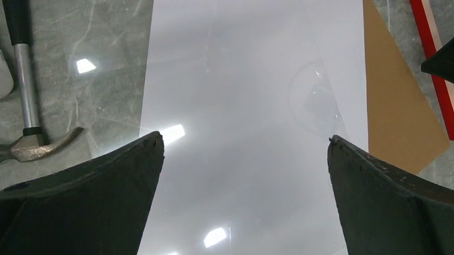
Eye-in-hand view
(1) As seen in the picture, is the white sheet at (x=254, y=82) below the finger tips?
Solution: no
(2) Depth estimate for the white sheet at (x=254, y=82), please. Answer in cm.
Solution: 36.0 centimetres
